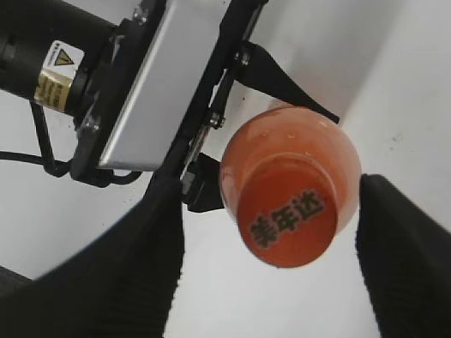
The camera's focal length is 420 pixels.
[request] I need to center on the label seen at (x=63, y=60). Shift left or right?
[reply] left
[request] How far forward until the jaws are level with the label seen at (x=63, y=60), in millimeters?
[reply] 105mm
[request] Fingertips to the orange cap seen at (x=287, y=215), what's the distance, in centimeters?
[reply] 0.5cm
